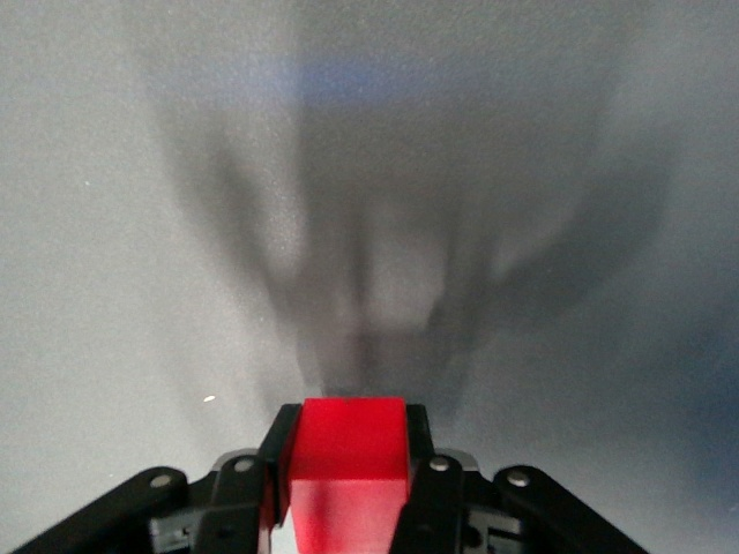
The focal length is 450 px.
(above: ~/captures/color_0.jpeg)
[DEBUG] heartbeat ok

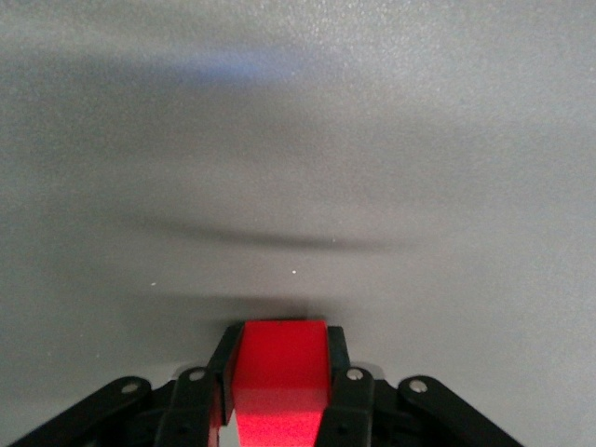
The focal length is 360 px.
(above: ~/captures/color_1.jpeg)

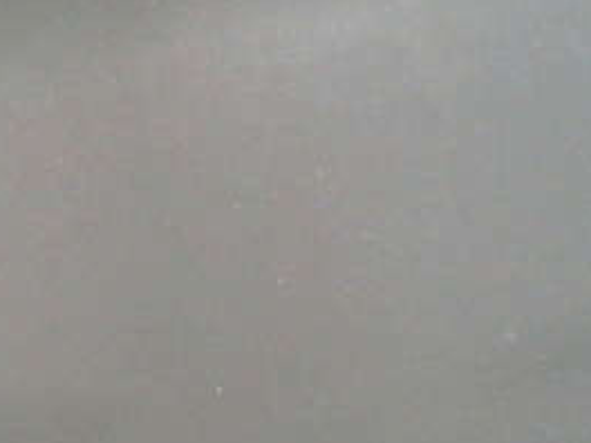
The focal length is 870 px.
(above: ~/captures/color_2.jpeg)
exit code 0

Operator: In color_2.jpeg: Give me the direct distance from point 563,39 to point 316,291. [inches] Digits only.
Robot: 8.5
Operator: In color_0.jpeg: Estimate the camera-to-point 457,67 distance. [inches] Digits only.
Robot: 4.3
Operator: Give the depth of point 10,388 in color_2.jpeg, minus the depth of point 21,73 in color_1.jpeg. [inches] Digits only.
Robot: 16.3
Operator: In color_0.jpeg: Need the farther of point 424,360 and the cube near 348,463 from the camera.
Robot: point 424,360
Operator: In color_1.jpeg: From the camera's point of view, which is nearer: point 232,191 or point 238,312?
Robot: point 232,191
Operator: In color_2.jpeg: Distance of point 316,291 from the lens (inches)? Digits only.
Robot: 21.8
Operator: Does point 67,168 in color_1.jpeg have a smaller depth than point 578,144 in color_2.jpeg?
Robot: Yes.
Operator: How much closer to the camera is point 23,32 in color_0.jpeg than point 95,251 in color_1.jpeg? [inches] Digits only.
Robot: 1.1
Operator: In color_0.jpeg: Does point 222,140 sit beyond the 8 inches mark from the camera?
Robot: No.
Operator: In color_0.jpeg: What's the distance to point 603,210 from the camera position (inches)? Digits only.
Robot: 5.2
